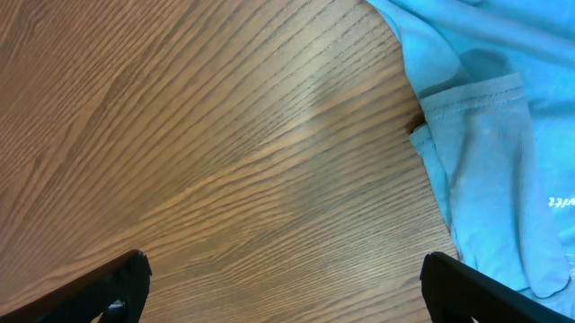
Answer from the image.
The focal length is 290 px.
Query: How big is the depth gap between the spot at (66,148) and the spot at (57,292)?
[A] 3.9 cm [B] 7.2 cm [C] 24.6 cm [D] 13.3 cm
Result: [C]
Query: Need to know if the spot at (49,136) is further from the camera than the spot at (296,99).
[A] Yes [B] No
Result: [A]
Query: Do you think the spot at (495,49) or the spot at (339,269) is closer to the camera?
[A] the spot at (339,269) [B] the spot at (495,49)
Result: [B]
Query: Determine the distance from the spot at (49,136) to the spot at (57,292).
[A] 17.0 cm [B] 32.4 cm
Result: [B]
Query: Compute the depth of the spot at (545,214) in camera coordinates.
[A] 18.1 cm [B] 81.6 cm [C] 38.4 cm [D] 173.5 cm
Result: [A]
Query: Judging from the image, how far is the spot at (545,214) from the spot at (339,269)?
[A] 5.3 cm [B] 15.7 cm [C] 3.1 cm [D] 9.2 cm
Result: [B]
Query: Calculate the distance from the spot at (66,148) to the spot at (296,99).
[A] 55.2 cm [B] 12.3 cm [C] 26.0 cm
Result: [C]
